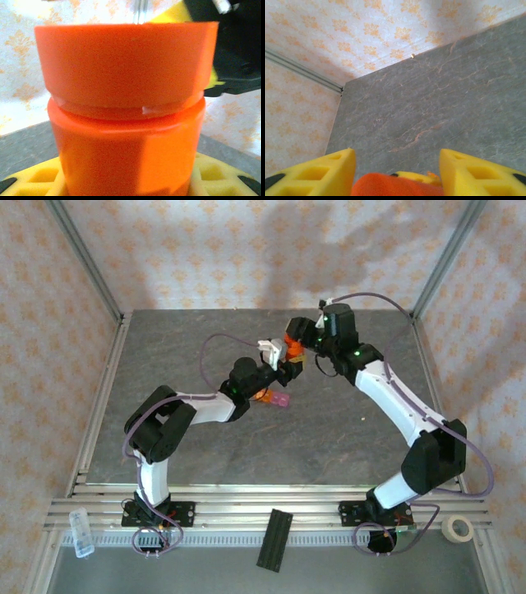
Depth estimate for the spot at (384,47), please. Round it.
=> About 0.54 m.
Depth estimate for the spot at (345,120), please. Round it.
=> About 0.67 m.
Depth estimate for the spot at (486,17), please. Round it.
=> About 0.39 m.
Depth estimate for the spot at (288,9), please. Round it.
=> About 0.45 m.
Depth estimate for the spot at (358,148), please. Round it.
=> About 0.55 m.
